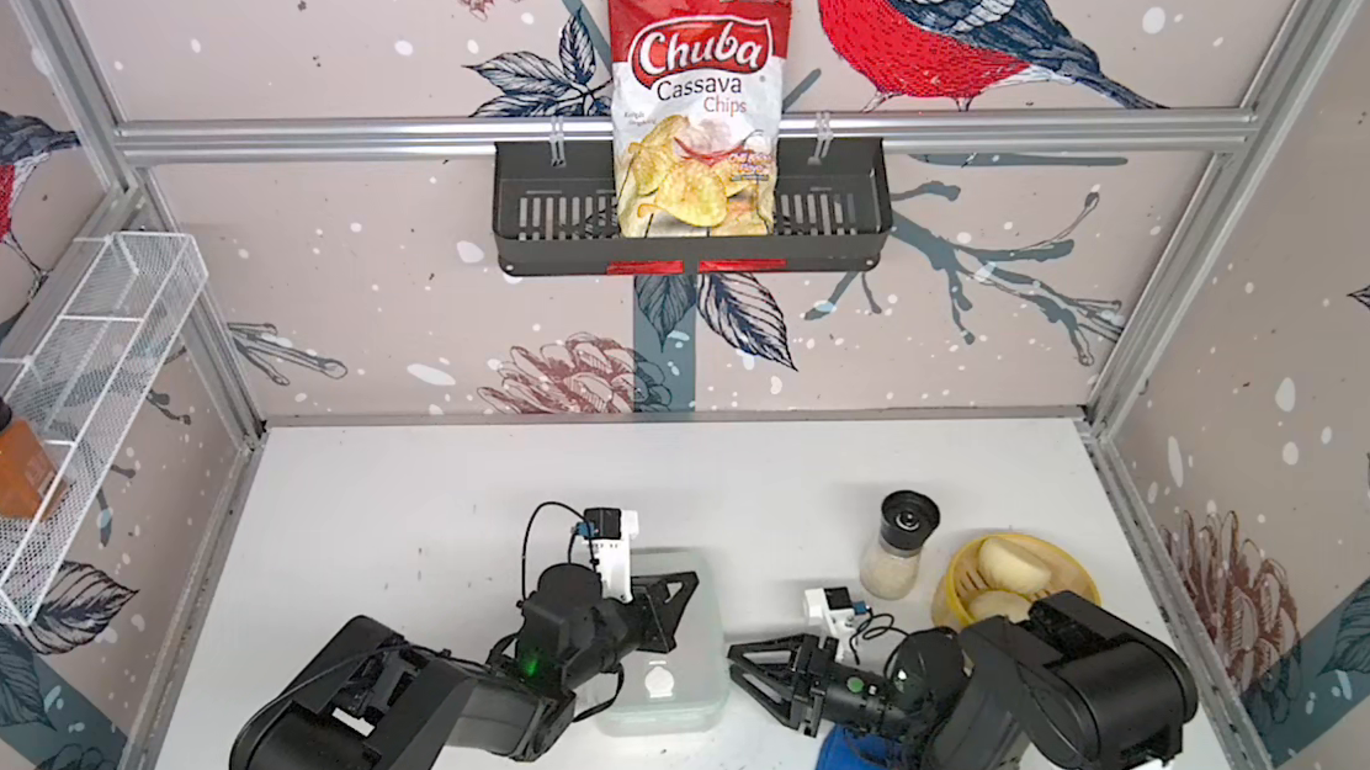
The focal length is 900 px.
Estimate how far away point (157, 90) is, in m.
0.921
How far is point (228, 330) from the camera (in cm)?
116.9
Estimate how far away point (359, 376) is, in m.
1.228
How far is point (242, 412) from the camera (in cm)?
123.1
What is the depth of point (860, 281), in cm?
115.0
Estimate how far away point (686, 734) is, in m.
0.923
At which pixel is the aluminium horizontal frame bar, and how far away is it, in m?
(136, 137), 0.942 m
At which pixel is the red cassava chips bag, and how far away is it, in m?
(696, 60), 0.864 m
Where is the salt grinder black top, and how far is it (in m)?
(909, 519), 0.977 m
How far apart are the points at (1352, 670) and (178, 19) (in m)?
1.301
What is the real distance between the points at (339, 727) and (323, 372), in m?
0.802
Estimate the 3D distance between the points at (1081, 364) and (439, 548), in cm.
89.9
